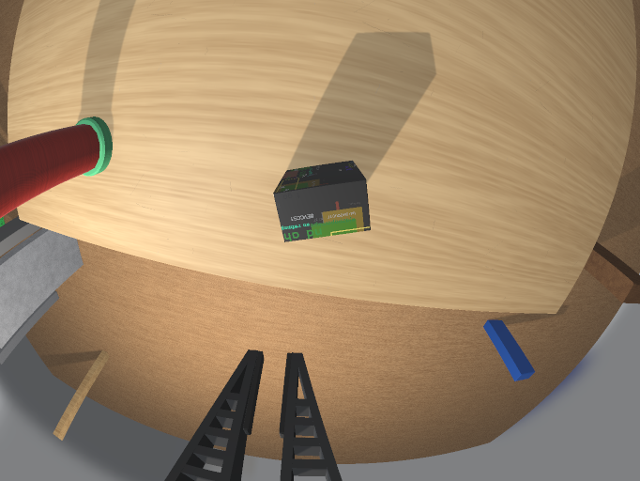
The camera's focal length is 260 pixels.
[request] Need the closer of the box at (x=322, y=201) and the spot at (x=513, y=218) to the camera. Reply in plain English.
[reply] the box at (x=322, y=201)
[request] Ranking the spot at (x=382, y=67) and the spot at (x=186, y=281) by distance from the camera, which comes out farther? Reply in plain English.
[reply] The spot at (x=186, y=281), I'd say.
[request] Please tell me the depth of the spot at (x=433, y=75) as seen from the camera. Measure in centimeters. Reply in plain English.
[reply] About 24.7 cm from the camera.
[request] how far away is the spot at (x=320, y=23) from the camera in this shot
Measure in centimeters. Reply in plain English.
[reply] Looks like 22.2 cm.
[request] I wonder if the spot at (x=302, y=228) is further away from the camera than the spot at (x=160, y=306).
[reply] no
